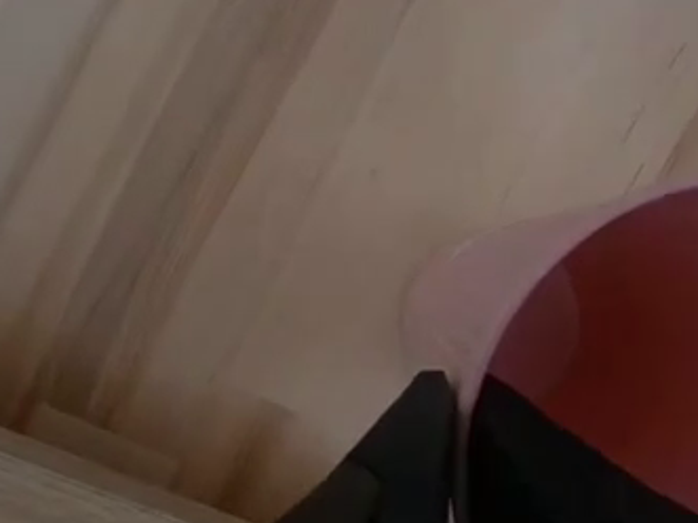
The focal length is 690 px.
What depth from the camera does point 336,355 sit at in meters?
0.20

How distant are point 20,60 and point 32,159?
2.5 cm

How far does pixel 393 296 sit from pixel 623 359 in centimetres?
6.6

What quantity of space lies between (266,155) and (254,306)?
4.3 cm

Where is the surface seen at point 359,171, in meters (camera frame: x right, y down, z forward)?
(0.003, -0.025, 0.196)

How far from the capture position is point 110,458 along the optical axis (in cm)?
19.3

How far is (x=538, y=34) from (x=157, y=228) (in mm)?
123

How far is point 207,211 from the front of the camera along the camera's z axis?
0.631 feet

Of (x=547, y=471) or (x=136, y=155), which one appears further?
(x=136, y=155)

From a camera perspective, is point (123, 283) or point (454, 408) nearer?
point (454, 408)

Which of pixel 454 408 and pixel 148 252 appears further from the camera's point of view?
pixel 148 252

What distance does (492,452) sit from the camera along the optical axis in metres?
0.08

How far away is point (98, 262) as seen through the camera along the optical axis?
190mm

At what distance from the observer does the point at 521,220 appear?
20.2cm

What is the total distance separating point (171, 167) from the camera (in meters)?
0.19

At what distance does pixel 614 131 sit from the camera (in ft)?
0.67

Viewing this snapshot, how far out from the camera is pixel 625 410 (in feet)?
0.56

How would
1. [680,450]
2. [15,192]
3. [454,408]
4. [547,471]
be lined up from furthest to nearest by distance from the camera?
1. [15,192]
2. [680,450]
3. [454,408]
4. [547,471]

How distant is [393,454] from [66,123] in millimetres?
149

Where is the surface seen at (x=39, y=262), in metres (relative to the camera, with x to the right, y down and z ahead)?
(-0.083, 0.001, 0.188)

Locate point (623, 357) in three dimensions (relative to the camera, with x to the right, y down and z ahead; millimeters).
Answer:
(73, 26, 176)

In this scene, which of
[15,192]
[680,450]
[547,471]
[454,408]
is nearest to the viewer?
[547,471]

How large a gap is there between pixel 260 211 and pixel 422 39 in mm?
67
